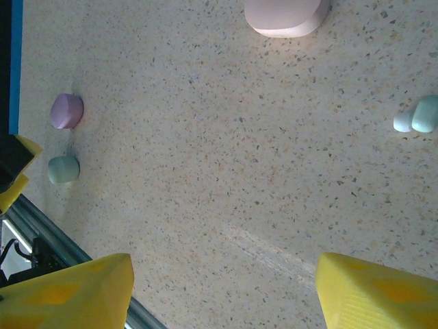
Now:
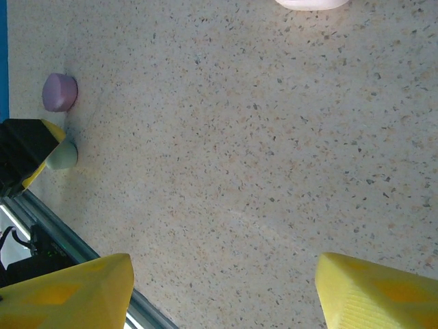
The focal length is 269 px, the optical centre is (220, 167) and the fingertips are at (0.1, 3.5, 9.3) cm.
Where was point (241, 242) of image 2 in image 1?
[230, 244]
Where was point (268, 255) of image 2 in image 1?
[255, 255]
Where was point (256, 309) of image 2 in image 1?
[245, 308]
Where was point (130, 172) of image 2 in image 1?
[129, 182]
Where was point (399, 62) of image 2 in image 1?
[358, 79]
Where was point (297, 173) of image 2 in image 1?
[278, 178]
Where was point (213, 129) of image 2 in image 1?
[205, 140]
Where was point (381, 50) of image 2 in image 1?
[343, 69]
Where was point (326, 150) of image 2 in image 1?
[302, 156]
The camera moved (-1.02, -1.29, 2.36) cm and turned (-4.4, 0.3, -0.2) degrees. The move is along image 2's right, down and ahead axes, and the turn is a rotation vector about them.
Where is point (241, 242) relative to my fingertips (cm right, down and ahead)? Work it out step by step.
Match in image 1: (230, 244)
Lens distortion: small
Corrected for the turn = (230, 244) rotated by (4.4, -0.3, 0.2) degrees = (228, 222)
Parallax in y = 222 - 242 = -20 px
Pixels from centre = 222 - 167 = 55 px
Depth = (focal length × move down - pixels from centre × move ahead) / parallax = (269 × (-1.29) - 55 × 2.36) / (-20) = (-347.01 - 129.8) / (-20) = -476.81 / (-20) = 23.8 cm
Right of the camera = (x - centre x) × depth / focal length = (241 - 220) × 23.8 / 269 = 1.9 cm
Down from the camera = (y - centre y) × depth / focal length = (242 - 167) × 23.8 / 269 = 6.6 cm
Offset = (right, down, depth) - fingertips = (1.9, 6.6, 23.8) - (0.1, 3.5, 9.3) = (1.8, 3.1, 14.5) cm
Between the fingers? no
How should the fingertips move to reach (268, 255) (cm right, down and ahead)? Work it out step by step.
Match in image 1: (255, 255)
Lens distortion: small
Corrected for the turn = (255, 255) rotated by (4.4, -0.3, 0.2) degrees = (253, 233)
Parallax in y = 233 - 255 = -22 px
Pixels from centre = 233 - 167 = 66 px
Depth = (focal length × move down - pixels from centre × move ahead) / parallax = (269 × (-1.29) - 66 × 2.36) / (-22) = (-347.01 - 155.76) / (-22) = -502.77 / (-22) = 22.9 cm
Right of the camera = (x - centre x) × depth / focal length = (268 - 220) × 22.9 / 269 = 4.1 cm
Down from the camera = (y - centre y) × depth / focal length = (255 - 167) × 22.9 / 269 = 7.5 cm
Offset = (right, down, depth) - fingertips = (4.1, 7.5, 22.9) - (0.1, 3.5, 9.3) = (4.0, 4.0, 13.6) cm
Between the fingers? no
